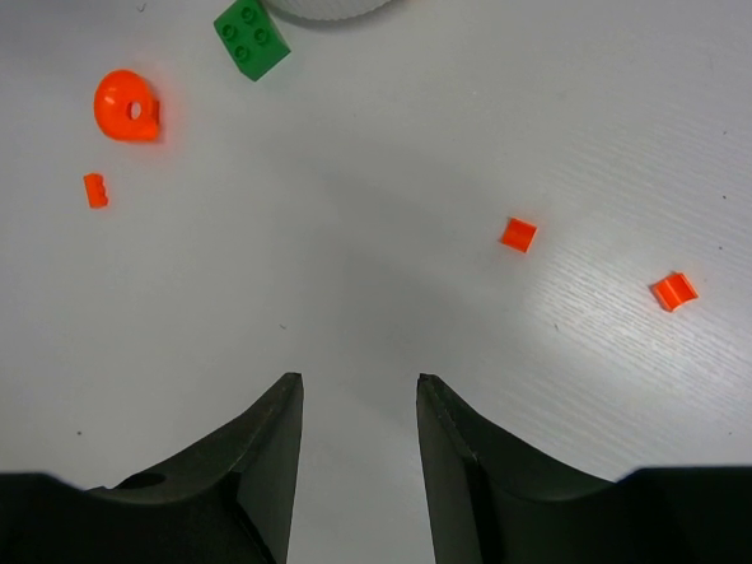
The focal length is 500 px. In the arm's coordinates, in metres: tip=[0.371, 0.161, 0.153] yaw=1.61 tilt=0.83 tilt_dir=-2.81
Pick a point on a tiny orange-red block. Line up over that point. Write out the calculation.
Tiny orange-red block: at (673, 292)
Going straight down, the gripper lands at: (442, 327)
Offset right in the picture ≈ 0.126 m
Offset up in the picture ≈ 0.023 m
Picture right, in the arm's axes = (cos(yaw), sin(yaw)) = (cos(1.61), sin(1.61)) = (-0.039, 0.999)
Picture up, in the arm's axes = (-sin(yaw), cos(yaw)) = (-0.999, -0.039)
Move = offset right × picture right + offset up × picture up = 0.126 × (-0.039, 0.999) + 0.023 × (-0.999, -0.039) = (-0.028, 0.125) m
Goal = tip + move = (0.371, 0.161) + (-0.028, 0.125) = (0.343, 0.286) m
Length of the move = √((-0.028)² + 0.125²) = 0.128 m
Lined up to begin with (within 0.02 m)? 0.128 ≥ 0.02, so no
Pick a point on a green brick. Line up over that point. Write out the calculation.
Green brick: at (255, 45)
Going straight down, the gripper lands at: (442, 327)
Offset right in the picture ≈ -0.114 m
Offset up in the picture ≈ 0.176 m
Picture right, in the arm's axes = (cos(yaw), sin(yaw)) = (cos(1.61), sin(1.61)) = (-0.039, 0.999)
Picture up, in the arm's axes = (-sin(yaw), cos(yaw)) = (-0.999, -0.039)
Move = offset right × picture right + offset up × picture up = -0.114 × (-0.039, 0.999) + 0.176 × (-0.999, -0.039) = (-0.171, -0.121) m
Goal = tip + move = (0.371, 0.161) + (-0.171, -0.121) = (0.200, 0.040) m
Length of the move = √((-0.171)² + (-0.121)²) = 0.209 m
Lined up to begin with (within 0.02 m)? 0.209 ≥ 0.02, so no
